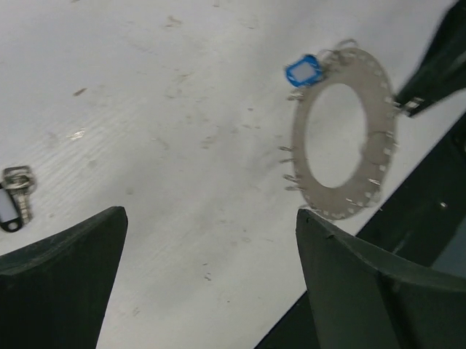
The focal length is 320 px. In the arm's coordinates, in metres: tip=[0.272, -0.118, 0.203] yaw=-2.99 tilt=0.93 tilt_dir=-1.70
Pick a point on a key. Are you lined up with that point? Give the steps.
Key: pixel (17, 176)
Going straight down, the gripper lands at: (153, 193)
Gap right in the picture ~ -0.126 m
Gap up in the picture ~ 0.017 m
Picture right, in the arm's axes = (cos(yaw), sin(yaw)) = (cos(-2.99), sin(-2.99)) = (-0.989, -0.151)
Picture up, in the arm's axes = (-sin(yaw), cos(yaw)) = (0.151, -0.989)
Move = gap right * picture right + gap up * picture up = -0.126 * (-0.989, -0.151) + 0.017 * (0.151, -0.989) = (0.127, 0.002) m
Target = tip + move = (0.272, -0.118) + (0.127, 0.002) = (0.399, -0.116) m
Distance to move = sqrt(0.127**2 + 0.002**2) = 0.127 m
Lined up (within 0.02 m)? 0.127 >= 0.02, so no
